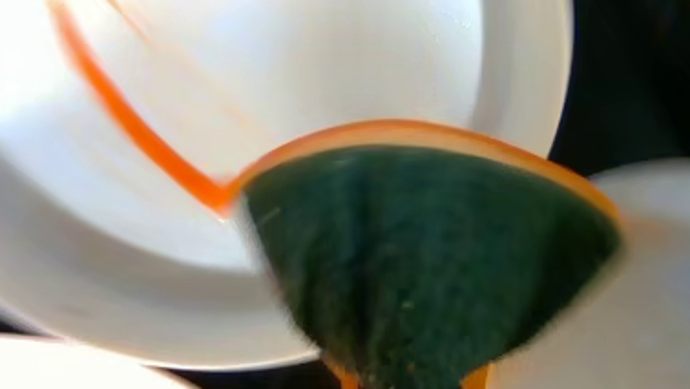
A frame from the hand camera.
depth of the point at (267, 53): 18.5 centimeters
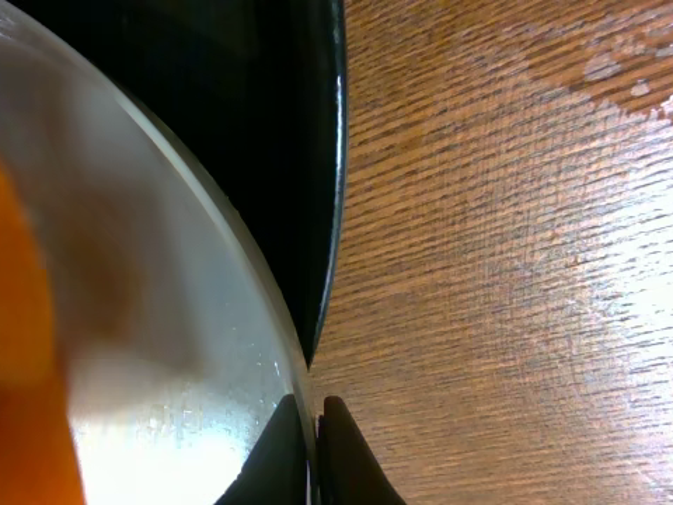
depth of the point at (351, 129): 9.8 centimeters
